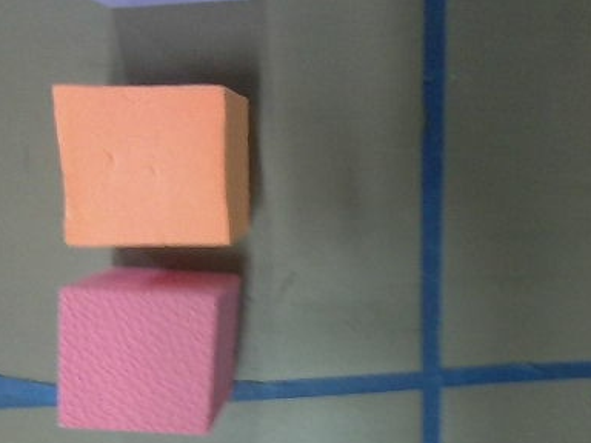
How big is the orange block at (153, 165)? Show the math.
Actual size ≈ 6.8 cm
Edges: (62, 165), (247, 165)
Size in the image = 247 − 62 = 185 px
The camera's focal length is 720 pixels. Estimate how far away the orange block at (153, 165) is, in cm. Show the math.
Distance from the camera = focal length × actual size ÷ size in the image = 720 × 6.8 ÷ 185 = 26.5 cm
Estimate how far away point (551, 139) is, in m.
0.327
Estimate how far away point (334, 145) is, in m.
0.321
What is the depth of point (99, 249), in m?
0.325
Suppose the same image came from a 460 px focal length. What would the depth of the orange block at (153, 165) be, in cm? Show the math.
Distance from the camera = focal length × actual size ÷ size in the image = 460 × 6.8 ÷ 185 = 16.9 cm
